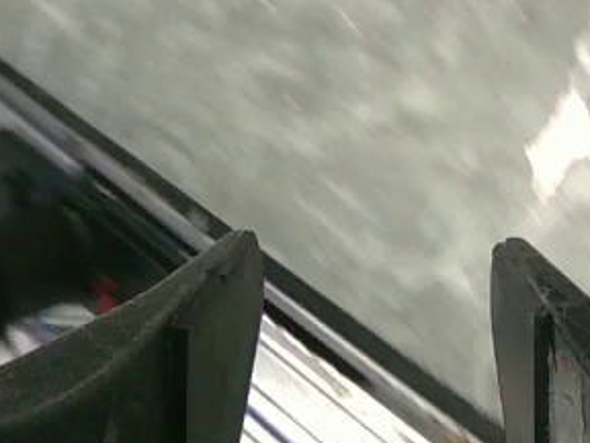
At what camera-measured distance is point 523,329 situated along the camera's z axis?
97 millimetres

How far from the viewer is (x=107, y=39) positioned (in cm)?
44.7

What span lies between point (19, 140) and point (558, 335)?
0.48 meters

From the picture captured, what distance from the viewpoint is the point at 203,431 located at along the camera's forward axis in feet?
0.32

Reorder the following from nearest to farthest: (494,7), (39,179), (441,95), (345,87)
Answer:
1. (494,7)
2. (441,95)
3. (345,87)
4. (39,179)

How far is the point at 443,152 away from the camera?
0.32 meters

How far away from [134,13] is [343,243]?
168mm

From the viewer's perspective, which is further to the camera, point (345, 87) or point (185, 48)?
point (185, 48)

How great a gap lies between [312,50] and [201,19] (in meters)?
0.07

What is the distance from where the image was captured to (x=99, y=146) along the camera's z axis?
480 millimetres

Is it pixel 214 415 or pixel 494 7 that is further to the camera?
pixel 494 7

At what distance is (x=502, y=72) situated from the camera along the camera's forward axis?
11.28 inches

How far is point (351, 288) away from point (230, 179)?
86 mm

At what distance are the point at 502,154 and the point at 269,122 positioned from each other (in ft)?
0.41

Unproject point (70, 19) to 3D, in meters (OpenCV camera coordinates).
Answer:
(-0.125, -0.114, 0.467)

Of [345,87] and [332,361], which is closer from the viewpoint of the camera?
[345,87]

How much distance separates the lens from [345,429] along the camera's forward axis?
39.9 centimetres

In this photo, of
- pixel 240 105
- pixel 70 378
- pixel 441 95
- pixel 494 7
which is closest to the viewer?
pixel 70 378

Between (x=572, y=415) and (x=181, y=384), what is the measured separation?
0.137ft

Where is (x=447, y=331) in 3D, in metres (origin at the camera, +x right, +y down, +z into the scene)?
(0.065, 0.046, 0.341)

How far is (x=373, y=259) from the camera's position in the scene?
1.174ft

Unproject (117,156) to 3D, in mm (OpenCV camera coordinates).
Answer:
(-98, -37, 471)

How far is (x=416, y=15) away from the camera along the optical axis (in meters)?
0.30
